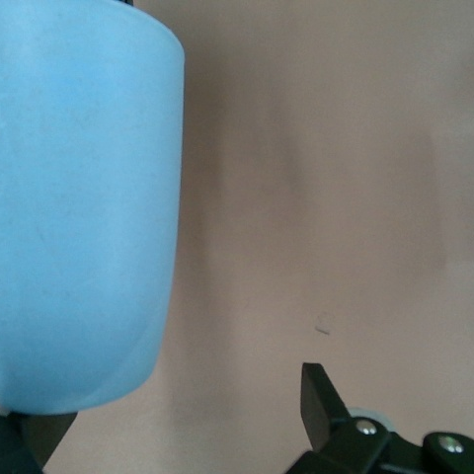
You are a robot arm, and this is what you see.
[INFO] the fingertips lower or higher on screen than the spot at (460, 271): Lower
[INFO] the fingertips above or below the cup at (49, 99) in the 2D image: Below
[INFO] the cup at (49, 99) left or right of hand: Left
